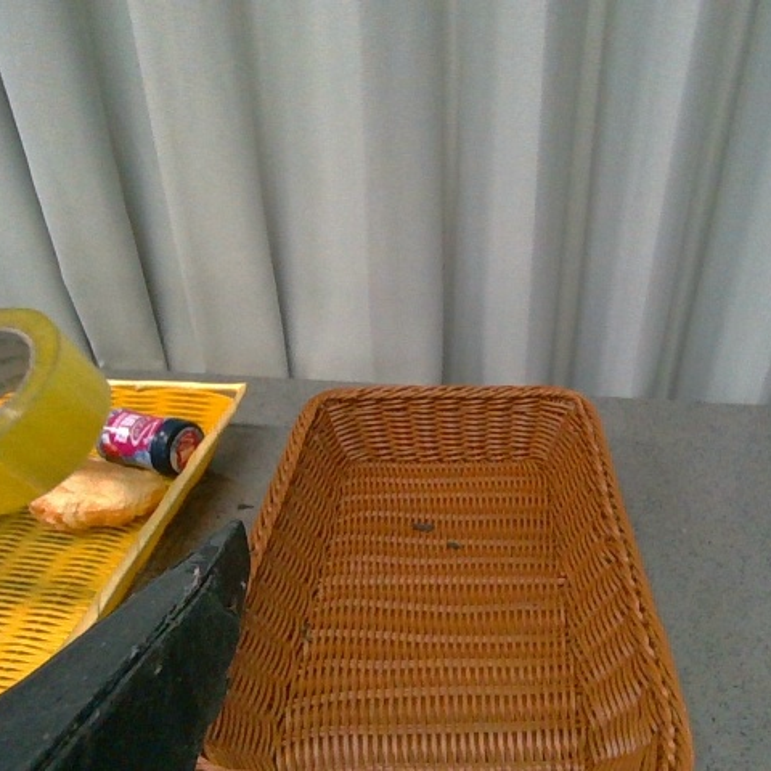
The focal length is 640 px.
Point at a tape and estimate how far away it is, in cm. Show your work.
Position in the image: (13, 341)
Opposite edges: (21, 309), (21, 508)
Span in the image = 508 - 309 = 199 px
Physical span ≈ 10.4 cm
Distance from the camera = focal length × physical span / span in the image = 640 × 10.4 / 199 = 33.4 cm
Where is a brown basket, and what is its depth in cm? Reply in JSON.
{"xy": [452, 614], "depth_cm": 41.5}
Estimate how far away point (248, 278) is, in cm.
65.5
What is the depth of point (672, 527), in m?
0.508
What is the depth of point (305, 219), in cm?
63.4
